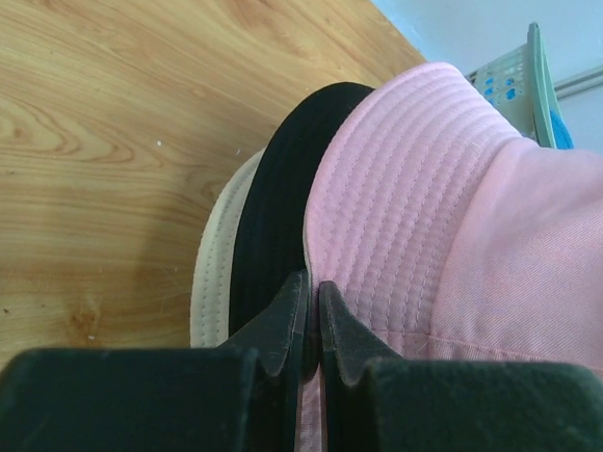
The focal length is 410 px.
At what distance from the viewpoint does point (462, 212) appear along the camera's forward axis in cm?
16.6

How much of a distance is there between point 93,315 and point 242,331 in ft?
0.474

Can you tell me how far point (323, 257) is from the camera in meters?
0.151

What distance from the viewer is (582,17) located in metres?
0.636

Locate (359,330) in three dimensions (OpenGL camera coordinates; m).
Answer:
(0.013, -0.024, -0.093)

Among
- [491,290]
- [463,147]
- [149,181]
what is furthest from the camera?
[149,181]

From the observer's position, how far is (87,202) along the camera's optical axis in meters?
0.213

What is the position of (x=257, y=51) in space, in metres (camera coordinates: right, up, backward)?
(-0.037, 0.147, -0.344)

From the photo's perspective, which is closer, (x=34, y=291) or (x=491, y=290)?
(x=491, y=290)

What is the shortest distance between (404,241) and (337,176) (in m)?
0.037

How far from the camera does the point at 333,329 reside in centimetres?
9.3

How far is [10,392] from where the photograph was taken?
0.033 meters

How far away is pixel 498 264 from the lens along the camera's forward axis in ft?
0.509

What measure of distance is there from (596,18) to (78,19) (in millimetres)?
759

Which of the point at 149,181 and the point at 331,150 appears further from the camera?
the point at 149,181

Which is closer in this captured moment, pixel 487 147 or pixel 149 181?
pixel 487 147

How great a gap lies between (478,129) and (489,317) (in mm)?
84

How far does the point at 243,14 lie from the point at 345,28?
179 mm

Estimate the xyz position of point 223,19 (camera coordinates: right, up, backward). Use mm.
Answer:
(-61, 162, -321)

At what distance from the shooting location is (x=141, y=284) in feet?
0.740

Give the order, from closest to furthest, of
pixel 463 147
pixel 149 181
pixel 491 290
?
pixel 491 290, pixel 463 147, pixel 149 181

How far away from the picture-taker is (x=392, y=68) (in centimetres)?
56.4

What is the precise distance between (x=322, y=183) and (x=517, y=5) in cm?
64.2
